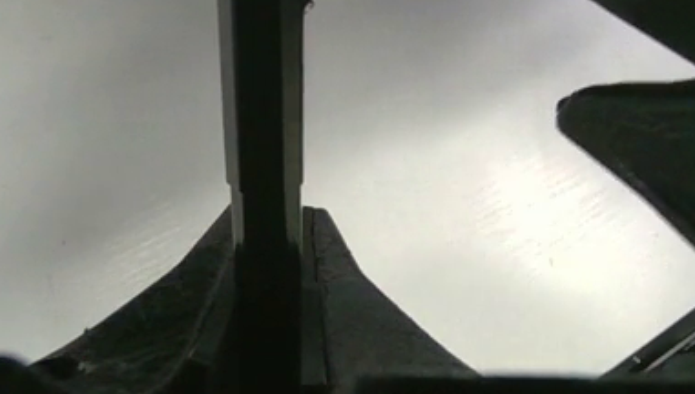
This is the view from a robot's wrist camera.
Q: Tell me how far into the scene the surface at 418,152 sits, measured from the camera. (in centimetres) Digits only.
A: 43.6
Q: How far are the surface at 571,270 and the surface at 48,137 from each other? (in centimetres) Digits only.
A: 29.2
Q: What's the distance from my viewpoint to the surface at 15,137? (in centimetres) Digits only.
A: 37.6
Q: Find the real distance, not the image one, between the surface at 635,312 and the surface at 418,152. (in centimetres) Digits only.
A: 15.9
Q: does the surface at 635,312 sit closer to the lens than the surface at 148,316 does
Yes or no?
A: no
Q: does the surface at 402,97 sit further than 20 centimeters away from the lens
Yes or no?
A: yes
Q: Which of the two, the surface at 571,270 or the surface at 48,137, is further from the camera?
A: surface at 571,270
